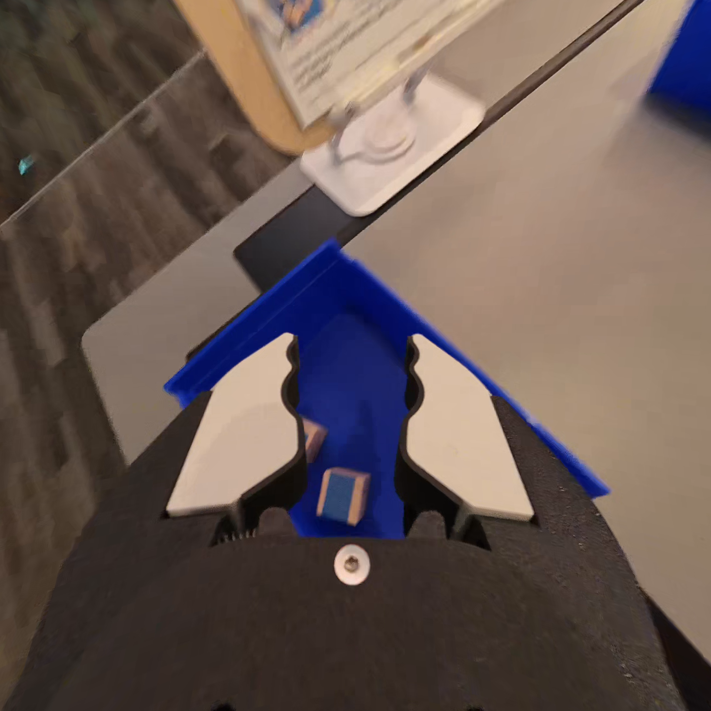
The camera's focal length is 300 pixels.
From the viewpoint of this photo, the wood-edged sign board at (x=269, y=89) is 24.3 cm away.
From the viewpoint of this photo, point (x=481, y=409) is 8.7 cm away.
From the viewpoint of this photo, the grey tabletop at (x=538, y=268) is 32.9 cm away.
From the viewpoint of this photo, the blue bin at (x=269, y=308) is 28.6 cm away.
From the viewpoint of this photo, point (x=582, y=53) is 39.3 cm away.
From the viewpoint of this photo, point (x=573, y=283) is 31.6 cm away.
